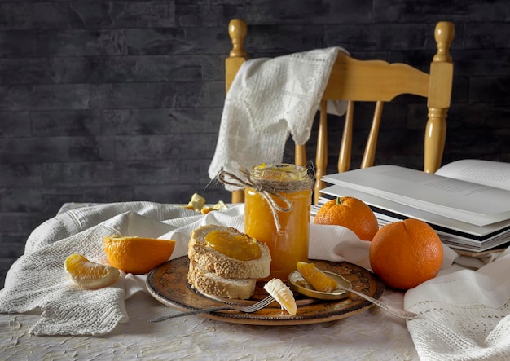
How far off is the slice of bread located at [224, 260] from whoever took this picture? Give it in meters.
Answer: 0.950 meters
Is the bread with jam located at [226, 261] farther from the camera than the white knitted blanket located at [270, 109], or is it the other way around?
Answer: the white knitted blanket
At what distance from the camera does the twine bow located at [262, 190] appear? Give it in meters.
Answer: 0.989 meters
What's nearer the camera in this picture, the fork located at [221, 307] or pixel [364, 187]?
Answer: the fork located at [221, 307]
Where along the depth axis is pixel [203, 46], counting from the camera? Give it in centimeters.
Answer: 194.8 centimeters
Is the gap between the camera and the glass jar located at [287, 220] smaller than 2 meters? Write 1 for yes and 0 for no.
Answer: 1
